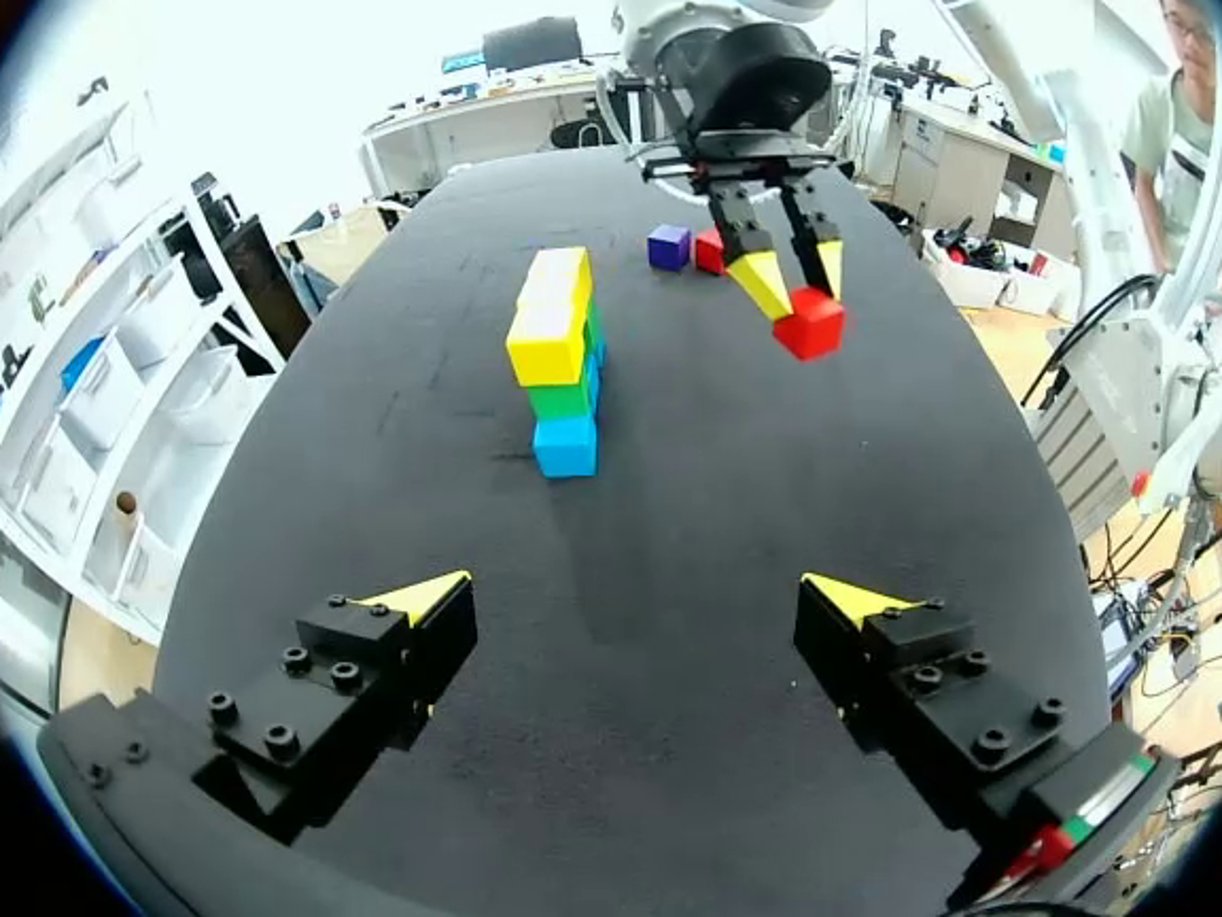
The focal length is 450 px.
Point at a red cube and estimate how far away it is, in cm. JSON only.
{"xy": [813, 332], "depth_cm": 23.0}
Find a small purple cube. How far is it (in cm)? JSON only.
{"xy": [667, 247], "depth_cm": 37.9}
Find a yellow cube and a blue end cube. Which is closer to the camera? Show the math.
Yellow cube: pixel (544, 342), depth ≈ 20.3 cm
Blue end cube: pixel (563, 440), depth ≈ 23.7 cm
Compare the depths: 20.3 < 23.7
Closer to the camera: yellow cube
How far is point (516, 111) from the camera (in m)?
2.489
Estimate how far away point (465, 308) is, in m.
0.386
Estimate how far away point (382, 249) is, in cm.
51.5
